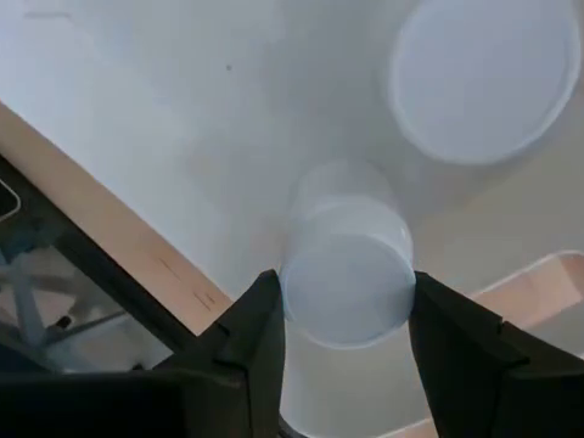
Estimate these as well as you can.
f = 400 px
The spot at pixel (409, 34) is how far from the camera? around 5.3 inches
Which one's further back, the spot at pixel (316, 162) or the spot at pixel (55, 194)? the spot at pixel (55, 194)
What's the z-distance of the spot at pixel (278, 61) from the camera? around 5.7 inches
